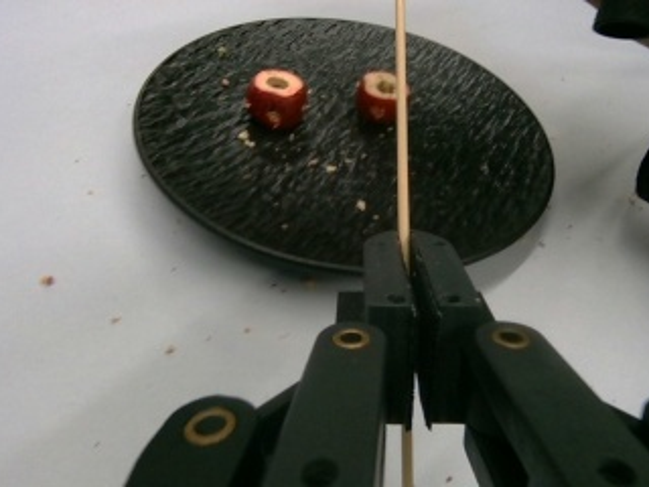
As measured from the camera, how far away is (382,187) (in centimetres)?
20.8

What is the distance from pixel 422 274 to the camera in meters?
0.09

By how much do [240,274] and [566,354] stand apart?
13.5 centimetres

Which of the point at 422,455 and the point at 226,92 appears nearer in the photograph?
the point at 422,455

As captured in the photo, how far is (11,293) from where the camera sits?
16.7 cm

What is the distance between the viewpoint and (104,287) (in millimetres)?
172

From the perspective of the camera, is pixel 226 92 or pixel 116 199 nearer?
pixel 116 199

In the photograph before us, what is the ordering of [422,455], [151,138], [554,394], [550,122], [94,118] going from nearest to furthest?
[554,394] < [422,455] < [151,138] < [94,118] < [550,122]

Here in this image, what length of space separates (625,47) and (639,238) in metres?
0.26

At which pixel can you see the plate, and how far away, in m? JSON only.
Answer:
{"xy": [455, 173], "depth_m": 0.219}

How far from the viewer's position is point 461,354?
7.5 centimetres

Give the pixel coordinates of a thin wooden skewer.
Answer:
(400, 130)

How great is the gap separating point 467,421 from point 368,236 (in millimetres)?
110

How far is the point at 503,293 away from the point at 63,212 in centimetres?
19.1

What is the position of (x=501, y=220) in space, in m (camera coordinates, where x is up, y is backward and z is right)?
(0.010, -0.188, 0.078)

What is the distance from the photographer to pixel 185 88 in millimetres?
229

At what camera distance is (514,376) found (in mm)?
59

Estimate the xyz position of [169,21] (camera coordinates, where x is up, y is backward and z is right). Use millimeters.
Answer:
(156, -313, -108)

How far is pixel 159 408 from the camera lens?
0.14m
